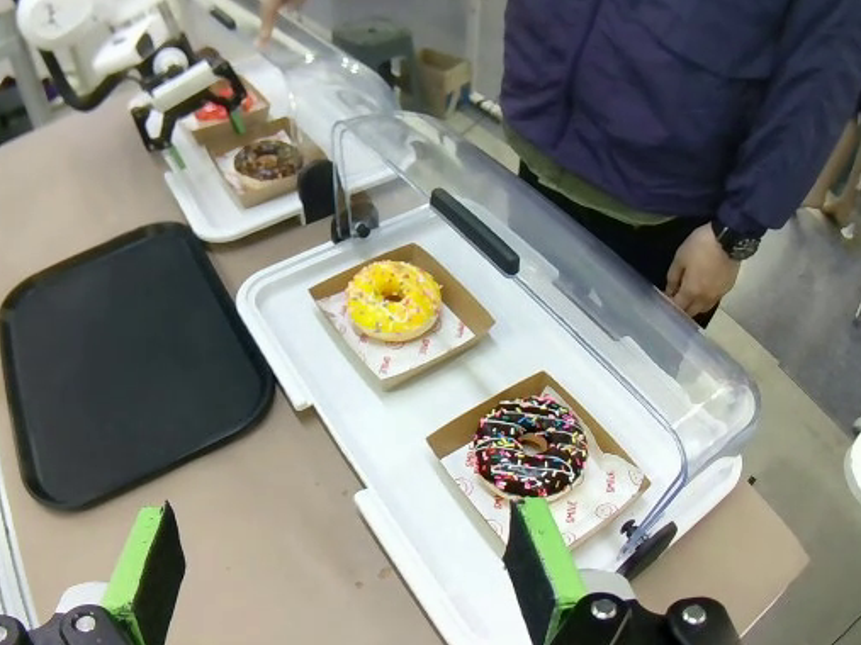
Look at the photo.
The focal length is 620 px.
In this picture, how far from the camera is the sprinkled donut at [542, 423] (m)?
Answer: 0.485 meters.
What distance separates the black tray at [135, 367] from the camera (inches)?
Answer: 23.5 inches.
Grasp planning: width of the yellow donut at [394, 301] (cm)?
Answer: 8.9 centimeters.
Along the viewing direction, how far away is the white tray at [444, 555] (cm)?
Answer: 45.2 centimeters.
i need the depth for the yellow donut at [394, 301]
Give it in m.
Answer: 0.602 meters.
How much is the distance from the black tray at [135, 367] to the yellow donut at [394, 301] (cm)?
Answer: 27.5 centimeters.
